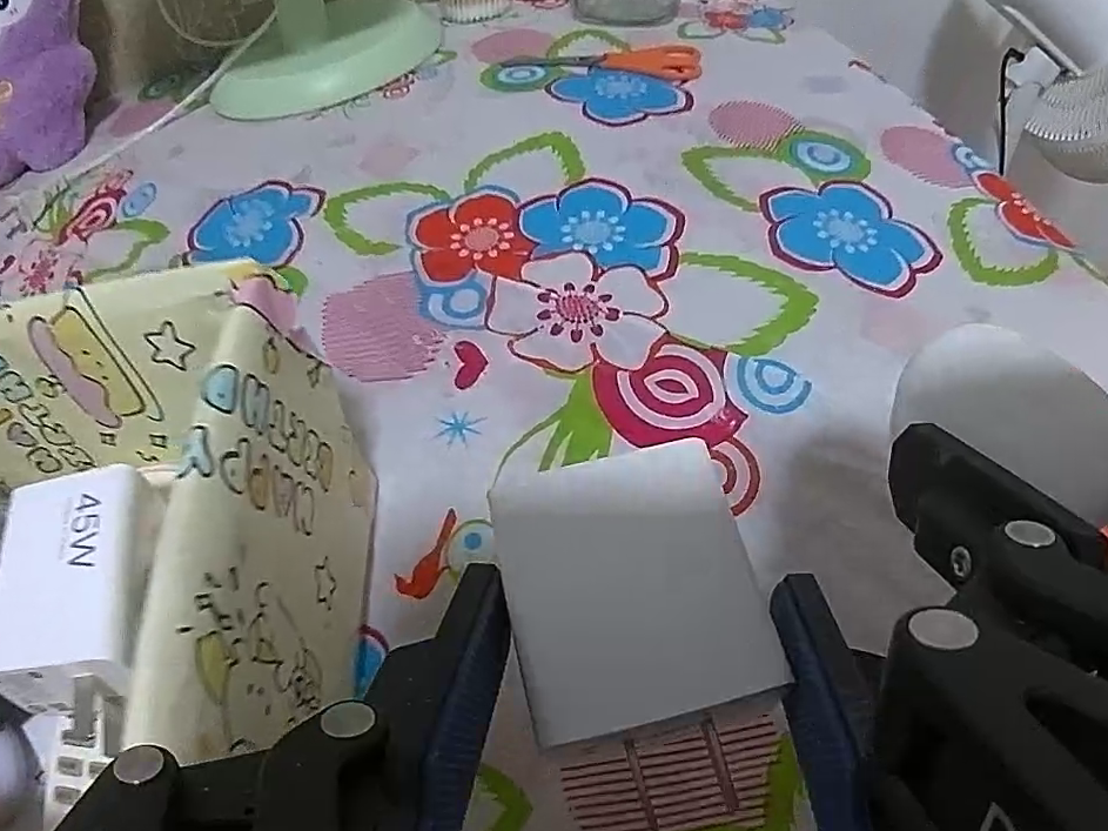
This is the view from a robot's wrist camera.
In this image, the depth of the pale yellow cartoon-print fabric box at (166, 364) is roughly 159 millimetres.
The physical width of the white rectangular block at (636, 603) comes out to 36 millimetres.
